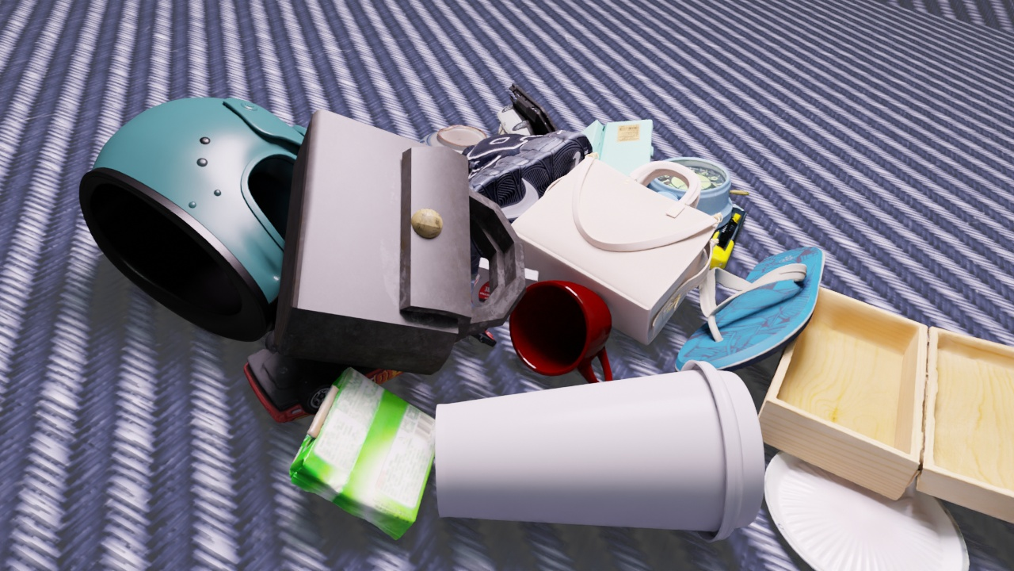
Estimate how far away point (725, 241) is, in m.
0.919
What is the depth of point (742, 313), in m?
0.722
